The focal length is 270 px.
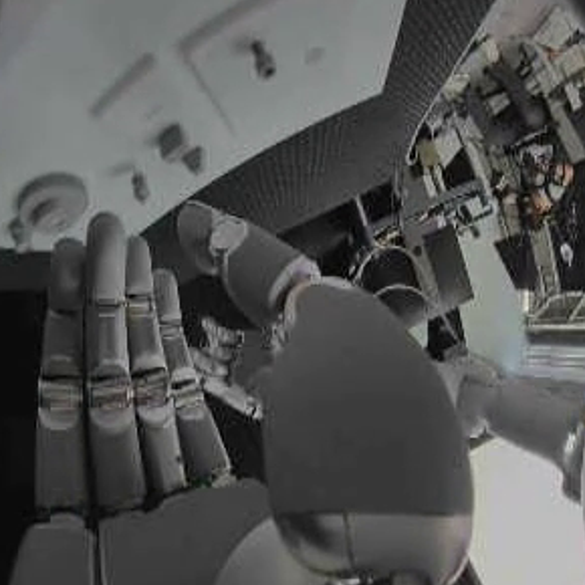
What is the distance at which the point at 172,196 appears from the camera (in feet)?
0.933

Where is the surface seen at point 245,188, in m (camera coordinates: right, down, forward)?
(-0.063, -0.116, 0.365)

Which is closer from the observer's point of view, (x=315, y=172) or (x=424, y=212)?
(x=315, y=172)

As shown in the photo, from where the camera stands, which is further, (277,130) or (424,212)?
(424,212)

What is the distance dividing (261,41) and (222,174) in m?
0.165

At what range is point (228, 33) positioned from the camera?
0.435 feet

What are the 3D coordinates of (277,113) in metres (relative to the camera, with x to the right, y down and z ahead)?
(-0.009, -0.133, 0.236)

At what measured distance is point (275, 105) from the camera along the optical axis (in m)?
0.223

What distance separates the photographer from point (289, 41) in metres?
0.158

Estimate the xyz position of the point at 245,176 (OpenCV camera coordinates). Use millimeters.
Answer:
(-57, -119, 332)

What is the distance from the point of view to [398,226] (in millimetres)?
1187

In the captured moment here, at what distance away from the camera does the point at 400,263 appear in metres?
1.215

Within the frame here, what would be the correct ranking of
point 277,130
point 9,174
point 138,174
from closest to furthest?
1. point 9,174
2. point 138,174
3. point 277,130

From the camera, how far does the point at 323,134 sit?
316mm

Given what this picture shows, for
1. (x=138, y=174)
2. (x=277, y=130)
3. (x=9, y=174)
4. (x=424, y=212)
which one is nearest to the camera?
(x=9, y=174)

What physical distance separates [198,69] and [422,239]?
1210 mm

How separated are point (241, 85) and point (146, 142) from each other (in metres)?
0.082

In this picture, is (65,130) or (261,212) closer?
(65,130)

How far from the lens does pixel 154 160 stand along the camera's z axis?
0.681ft

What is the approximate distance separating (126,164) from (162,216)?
5.27 inches

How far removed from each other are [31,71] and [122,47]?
5.0 centimetres

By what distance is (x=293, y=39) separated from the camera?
157 millimetres

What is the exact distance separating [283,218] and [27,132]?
50.2cm
